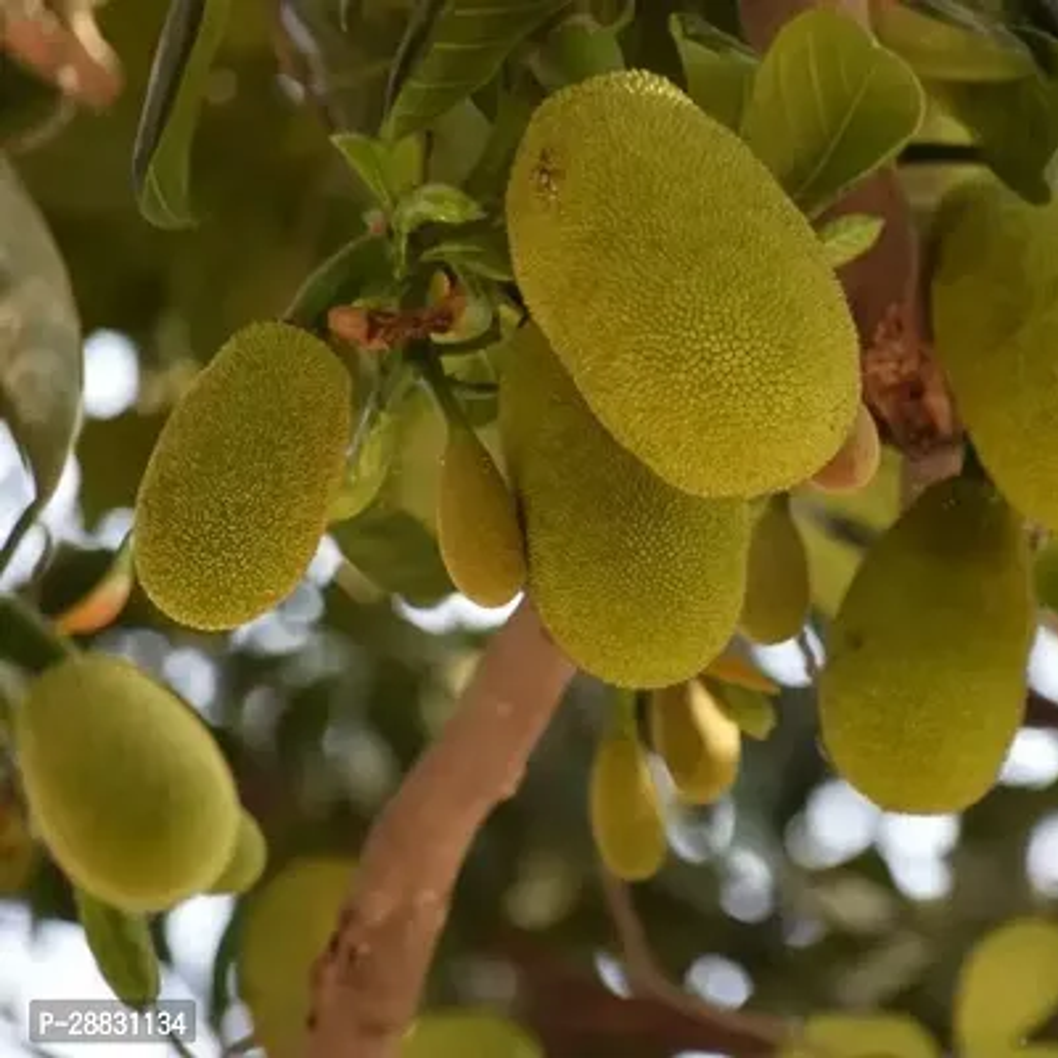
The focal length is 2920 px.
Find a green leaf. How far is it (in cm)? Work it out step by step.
Position in the image: (1024, 117)
Edges: (1014, 189), (1035, 33)
Size in the image = sqrt((1035 - 1014)^2 + (189 - 33)^2) = 157 px
Physical size ≈ 8.0 cm
Depth = focal length * physical size / size in the image = 2920 * 8.0 / 157 = 148.8 cm
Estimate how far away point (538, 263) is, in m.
1.25
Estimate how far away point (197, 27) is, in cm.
140.8
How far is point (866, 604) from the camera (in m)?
1.50
